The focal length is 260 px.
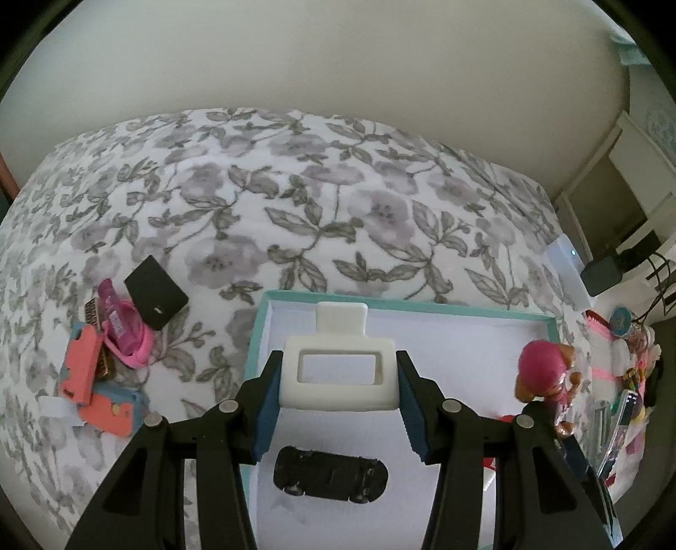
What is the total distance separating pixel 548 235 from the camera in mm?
309

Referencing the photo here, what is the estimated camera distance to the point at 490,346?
215 millimetres

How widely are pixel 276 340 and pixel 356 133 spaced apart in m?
0.307

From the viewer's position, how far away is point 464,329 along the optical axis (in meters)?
0.219

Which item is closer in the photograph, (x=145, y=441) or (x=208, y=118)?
(x=145, y=441)

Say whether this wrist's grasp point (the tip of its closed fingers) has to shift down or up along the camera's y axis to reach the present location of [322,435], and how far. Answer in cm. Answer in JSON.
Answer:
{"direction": "down", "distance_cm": 7.2}

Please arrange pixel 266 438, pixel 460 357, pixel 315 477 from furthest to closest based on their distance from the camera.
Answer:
1. pixel 460 357
2. pixel 315 477
3. pixel 266 438

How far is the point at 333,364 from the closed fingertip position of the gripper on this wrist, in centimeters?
6.7

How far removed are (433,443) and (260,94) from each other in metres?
0.499

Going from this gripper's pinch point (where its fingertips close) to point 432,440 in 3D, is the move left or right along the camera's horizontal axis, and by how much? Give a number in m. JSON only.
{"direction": "right", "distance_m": 0.029}

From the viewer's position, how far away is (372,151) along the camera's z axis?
1.030ft

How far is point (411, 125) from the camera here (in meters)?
0.367

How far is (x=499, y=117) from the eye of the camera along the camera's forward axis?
0.312m

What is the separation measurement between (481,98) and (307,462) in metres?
0.526

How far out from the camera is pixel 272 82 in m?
0.322

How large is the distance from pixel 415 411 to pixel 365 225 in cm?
20.6

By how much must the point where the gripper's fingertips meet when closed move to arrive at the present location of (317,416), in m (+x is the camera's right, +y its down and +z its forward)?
(-0.014, 0.058, 0.046)

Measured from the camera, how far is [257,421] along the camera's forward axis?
0.072 m

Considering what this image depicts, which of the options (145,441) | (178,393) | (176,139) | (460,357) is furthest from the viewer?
(176,139)

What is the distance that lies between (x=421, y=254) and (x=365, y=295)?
7.6cm

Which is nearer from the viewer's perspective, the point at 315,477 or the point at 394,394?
the point at 394,394

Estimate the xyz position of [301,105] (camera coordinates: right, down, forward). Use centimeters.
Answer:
(-5.9, -31.5, 35.6)

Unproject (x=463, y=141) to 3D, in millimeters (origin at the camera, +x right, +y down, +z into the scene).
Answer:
(227, -267, 370)

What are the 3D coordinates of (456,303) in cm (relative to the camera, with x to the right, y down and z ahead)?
(11.6, 1.3, 23.5)

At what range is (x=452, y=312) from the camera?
0.675 feet

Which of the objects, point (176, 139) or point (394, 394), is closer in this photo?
point (394, 394)

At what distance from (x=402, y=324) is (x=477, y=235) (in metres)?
0.156
